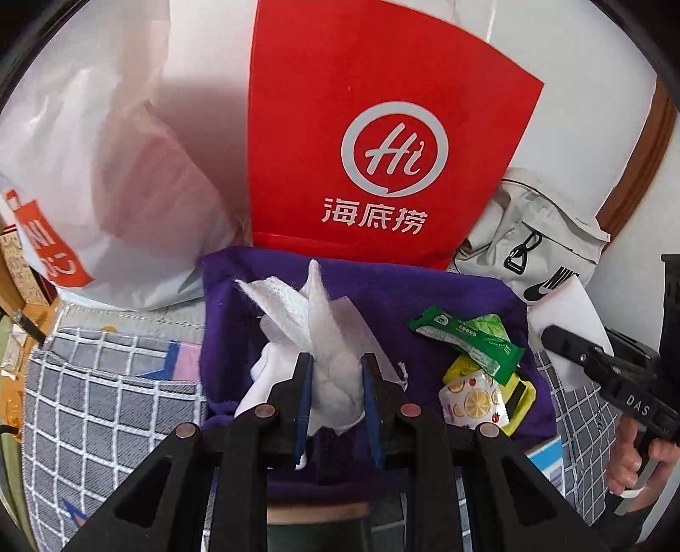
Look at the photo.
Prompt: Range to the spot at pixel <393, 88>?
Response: About 5.2 in

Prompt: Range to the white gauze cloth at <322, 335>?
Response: About 4.7 in

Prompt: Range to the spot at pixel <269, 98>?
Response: About 5.4 in

